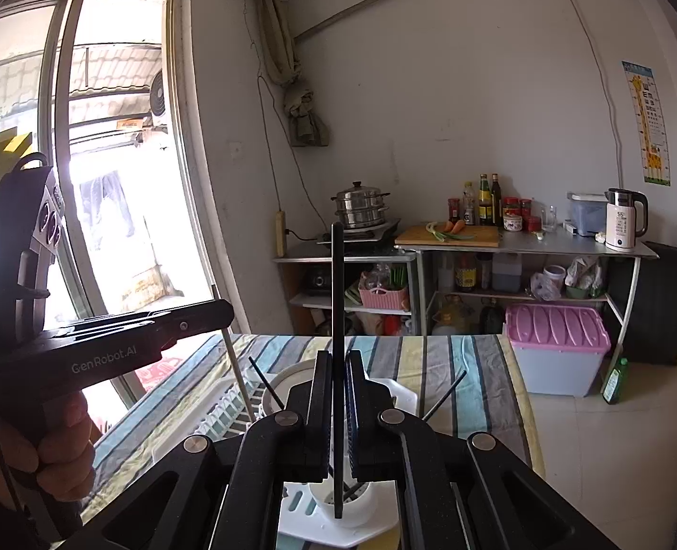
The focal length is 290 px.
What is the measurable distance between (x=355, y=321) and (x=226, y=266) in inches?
31.78

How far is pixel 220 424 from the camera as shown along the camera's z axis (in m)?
0.416

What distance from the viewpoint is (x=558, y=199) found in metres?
1.135

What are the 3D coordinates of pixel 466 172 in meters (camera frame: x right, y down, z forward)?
(0.662, -0.536, 1.347)

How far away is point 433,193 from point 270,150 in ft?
2.935

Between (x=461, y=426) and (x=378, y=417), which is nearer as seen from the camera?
(x=378, y=417)

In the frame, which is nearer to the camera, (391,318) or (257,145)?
(257,145)

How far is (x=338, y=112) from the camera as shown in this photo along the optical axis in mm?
1534

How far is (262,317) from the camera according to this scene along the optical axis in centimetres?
146.3

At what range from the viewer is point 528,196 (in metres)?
1.219

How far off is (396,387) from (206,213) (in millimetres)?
1146

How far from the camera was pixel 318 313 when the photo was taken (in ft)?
5.691

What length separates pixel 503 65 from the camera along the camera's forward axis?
3.374ft

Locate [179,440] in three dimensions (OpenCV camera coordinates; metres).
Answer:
(-0.267, 0.275, 0.381)

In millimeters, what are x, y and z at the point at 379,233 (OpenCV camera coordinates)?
(182, -185, 1289)

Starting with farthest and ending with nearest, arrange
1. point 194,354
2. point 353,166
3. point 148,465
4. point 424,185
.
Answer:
point 353,166, point 424,185, point 194,354, point 148,465

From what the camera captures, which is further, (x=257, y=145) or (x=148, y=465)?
(x=257, y=145)

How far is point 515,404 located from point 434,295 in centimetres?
111.5

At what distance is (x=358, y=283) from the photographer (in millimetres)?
1490

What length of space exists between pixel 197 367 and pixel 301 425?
2.155 ft

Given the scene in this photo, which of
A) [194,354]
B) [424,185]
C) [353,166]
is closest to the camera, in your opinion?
[194,354]

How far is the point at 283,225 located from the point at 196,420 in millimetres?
1156

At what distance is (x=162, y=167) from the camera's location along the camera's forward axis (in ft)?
7.971
